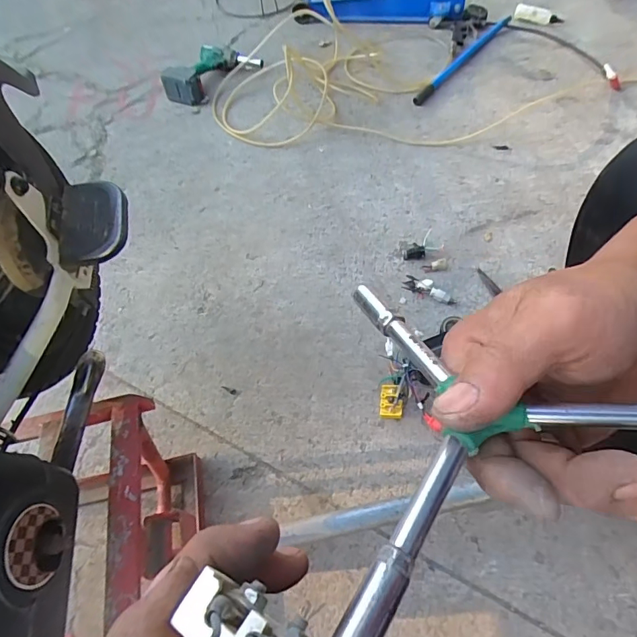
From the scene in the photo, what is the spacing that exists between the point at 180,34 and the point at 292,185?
761 millimetres

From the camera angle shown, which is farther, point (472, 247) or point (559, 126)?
point (559, 126)

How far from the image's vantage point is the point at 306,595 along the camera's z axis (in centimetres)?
61.0

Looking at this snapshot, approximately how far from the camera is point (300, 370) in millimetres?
787

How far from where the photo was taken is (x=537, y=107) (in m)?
1.102

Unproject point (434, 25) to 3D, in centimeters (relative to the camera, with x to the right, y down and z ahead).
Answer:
(34.8, -87.8, 131.7)

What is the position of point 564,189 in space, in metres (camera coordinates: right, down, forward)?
(0.543, -0.285, 0.971)

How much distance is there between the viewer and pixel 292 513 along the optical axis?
0.669 metres

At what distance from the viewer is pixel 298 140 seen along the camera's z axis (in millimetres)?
1102

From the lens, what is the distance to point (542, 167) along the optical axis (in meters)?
1.011

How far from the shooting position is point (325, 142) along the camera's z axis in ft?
3.614

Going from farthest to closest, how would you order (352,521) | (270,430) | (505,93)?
(505,93)
(270,430)
(352,521)

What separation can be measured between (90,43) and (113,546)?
1571mm

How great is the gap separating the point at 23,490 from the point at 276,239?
0.691 m

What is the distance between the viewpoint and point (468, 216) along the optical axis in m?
0.954

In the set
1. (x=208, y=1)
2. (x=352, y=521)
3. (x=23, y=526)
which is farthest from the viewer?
(x=208, y=1)

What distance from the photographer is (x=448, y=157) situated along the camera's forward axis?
1053 mm

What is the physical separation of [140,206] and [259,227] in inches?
11.99

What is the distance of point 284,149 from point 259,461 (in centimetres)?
75.8

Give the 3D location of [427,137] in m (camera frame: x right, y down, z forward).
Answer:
(0.266, -0.442, 1.078)

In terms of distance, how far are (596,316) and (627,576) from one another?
0.616 metres

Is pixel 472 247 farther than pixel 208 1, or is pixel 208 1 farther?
pixel 208 1

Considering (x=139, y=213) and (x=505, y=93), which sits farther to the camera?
(x=505, y=93)
